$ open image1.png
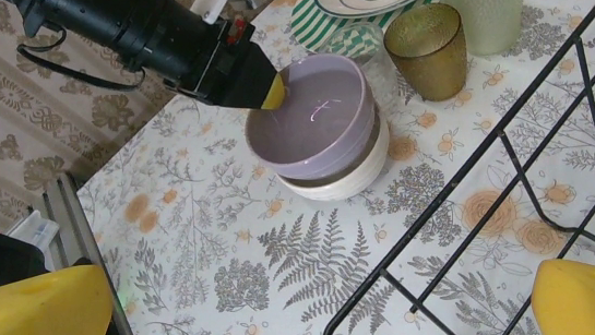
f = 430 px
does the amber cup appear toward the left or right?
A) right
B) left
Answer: A) right
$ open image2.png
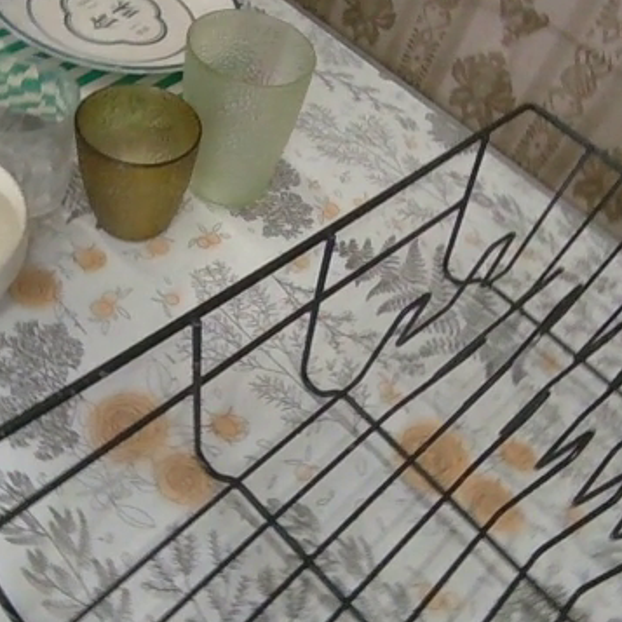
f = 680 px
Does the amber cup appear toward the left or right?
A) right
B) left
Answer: B) left
